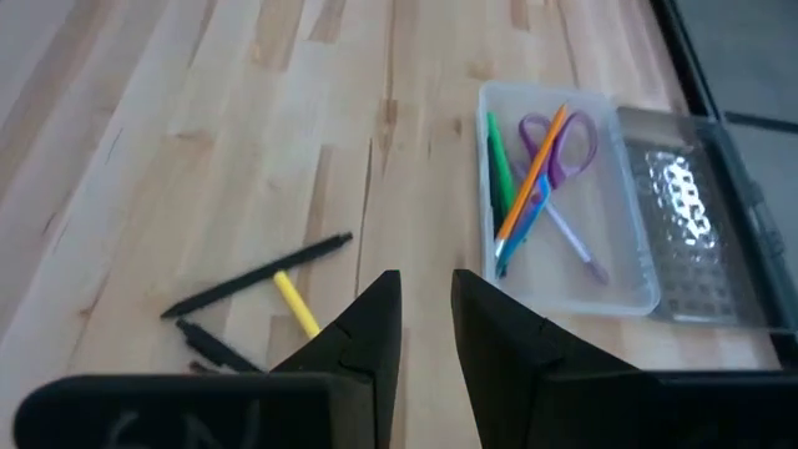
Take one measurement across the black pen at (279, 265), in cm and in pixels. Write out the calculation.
Physical size ≈ 14.5 cm
Edges: (161, 316), (352, 235)
Size in pixels = sqrt((352 - 161)^2 + (316 - 235)^2) = 207 px
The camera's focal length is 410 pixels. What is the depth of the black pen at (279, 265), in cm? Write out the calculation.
Distance = focal length * physical size / size in pixels = 410 * 14.5 / 207 = 28.7 cm
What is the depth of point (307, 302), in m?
0.298
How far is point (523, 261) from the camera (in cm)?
33.3
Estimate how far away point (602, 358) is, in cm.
6.3
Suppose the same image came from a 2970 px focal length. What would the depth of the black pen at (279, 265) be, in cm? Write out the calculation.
Distance = focal length * physical size / size in pixels = 2970 * 14.5 / 207 = 208.0 cm
